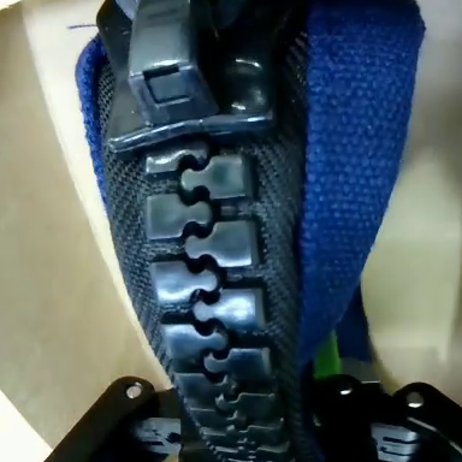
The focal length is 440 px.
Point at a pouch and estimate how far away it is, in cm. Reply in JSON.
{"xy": [244, 172], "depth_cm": 5.8}
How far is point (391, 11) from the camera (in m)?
0.057
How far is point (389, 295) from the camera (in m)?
0.172
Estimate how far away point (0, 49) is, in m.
0.129
